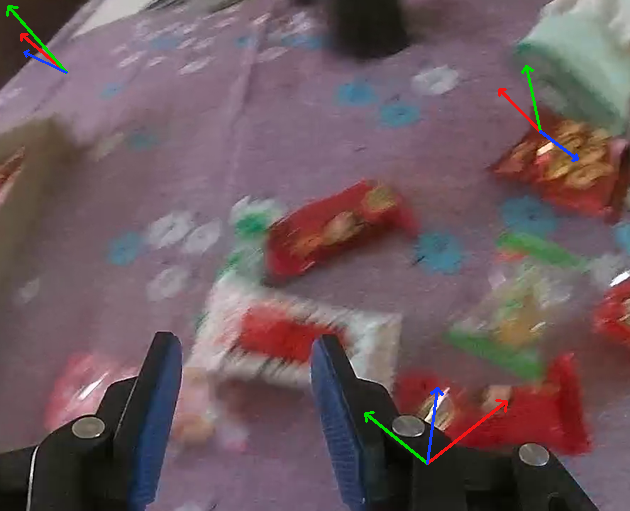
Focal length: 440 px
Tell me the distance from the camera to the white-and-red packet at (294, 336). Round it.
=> 6 in
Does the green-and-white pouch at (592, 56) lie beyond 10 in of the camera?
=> no
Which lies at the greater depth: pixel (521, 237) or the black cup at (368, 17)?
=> the black cup at (368, 17)
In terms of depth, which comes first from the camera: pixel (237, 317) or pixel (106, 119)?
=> pixel (237, 317)
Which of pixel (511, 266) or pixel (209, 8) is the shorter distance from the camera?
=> pixel (511, 266)
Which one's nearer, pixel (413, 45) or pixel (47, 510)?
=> pixel (47, 510)
